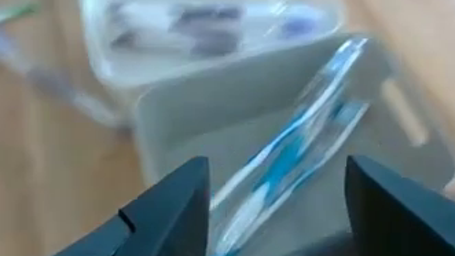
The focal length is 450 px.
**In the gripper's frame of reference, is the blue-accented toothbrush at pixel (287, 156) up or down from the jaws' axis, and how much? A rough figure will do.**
down 96 mm

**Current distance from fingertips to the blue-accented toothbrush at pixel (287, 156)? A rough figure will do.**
221 mm

